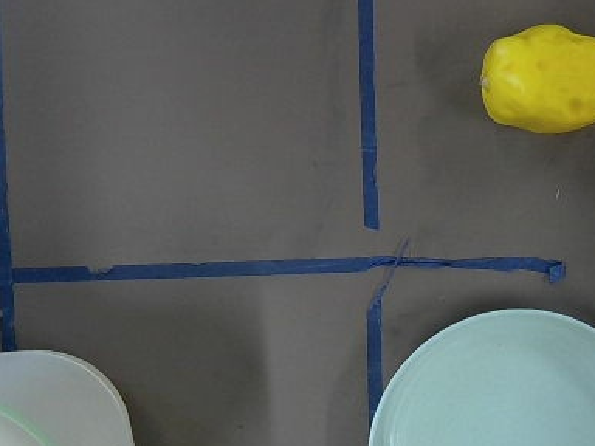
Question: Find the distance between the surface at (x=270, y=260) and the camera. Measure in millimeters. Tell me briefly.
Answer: About 483 mm from the camera.

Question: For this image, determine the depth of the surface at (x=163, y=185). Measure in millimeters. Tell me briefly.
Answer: It's about 483 mm away.

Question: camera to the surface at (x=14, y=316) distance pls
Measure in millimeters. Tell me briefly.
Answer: I'd say 489 mm.

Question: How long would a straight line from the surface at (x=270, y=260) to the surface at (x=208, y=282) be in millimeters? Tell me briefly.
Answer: Straight line: 44 mm.

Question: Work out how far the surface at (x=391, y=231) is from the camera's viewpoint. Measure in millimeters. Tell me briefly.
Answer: Around 480 mm.

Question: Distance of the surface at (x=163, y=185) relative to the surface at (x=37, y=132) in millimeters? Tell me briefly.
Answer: roughly 87 mm

